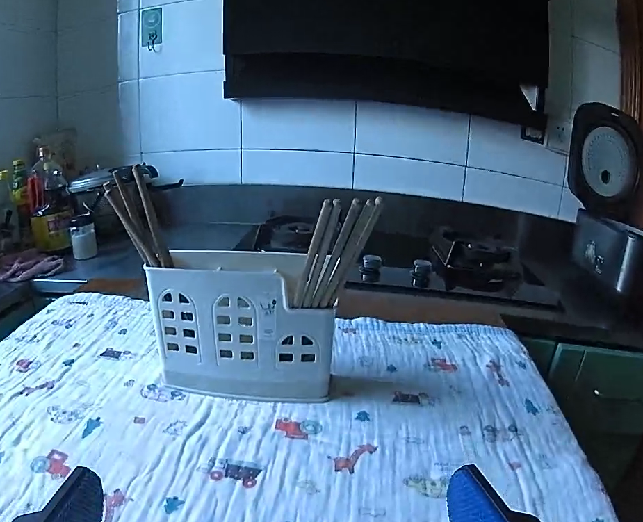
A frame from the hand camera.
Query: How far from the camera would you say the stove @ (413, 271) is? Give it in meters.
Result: About 0.913 meters
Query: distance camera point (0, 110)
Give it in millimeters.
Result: About 944 millimeters
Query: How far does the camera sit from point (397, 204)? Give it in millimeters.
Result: About 1237 millimeters
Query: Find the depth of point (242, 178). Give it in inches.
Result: About 50.2 inches
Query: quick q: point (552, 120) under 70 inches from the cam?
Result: Yes
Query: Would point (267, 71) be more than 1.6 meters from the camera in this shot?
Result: No
